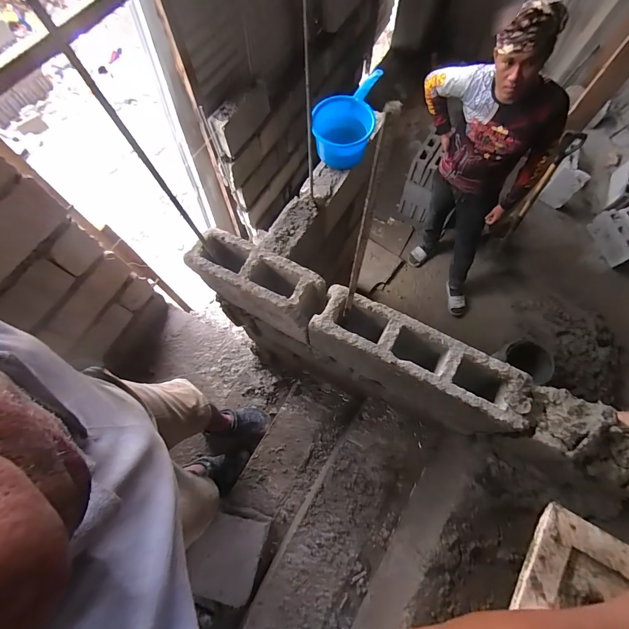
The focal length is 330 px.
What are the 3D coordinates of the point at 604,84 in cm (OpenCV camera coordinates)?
(151.4, -120.3, 173.3)

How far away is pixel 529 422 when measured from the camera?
0.53m

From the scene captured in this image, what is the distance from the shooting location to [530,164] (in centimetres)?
160.7

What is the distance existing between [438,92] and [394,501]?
70.82 inches

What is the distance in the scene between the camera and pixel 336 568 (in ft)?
2.72

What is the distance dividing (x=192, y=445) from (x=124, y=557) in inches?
48.23

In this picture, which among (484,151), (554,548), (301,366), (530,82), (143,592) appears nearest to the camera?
(143,592)

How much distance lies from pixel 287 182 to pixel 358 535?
223.6 centimetres

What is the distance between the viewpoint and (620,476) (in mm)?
517

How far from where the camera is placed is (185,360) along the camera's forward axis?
189.1 centimetres

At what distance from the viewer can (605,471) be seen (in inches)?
20.92

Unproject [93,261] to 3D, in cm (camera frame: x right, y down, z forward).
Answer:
(-91.2, -21.8, 136.6)

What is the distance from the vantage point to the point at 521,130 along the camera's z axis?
1.47 meters

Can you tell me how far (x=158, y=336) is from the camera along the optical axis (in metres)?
1.94

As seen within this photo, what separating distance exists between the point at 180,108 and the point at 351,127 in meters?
1.20

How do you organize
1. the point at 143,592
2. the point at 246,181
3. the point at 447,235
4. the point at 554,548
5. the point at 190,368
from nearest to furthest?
the point at 143,592
the point at 554,548
the point at 190,368
the point at 246,181
the point at 447,235

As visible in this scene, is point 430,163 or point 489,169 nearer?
point 489,169

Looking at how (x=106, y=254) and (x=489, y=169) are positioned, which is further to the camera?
(x=489, y=169)

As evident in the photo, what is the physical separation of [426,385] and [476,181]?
62.18 inches

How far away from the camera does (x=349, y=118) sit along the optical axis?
956 millimetres

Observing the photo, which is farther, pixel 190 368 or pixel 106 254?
pixel 190 368

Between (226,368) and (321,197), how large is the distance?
1.02m

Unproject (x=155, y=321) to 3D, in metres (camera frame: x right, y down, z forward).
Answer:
(-0.949, 0.039, 1.975)
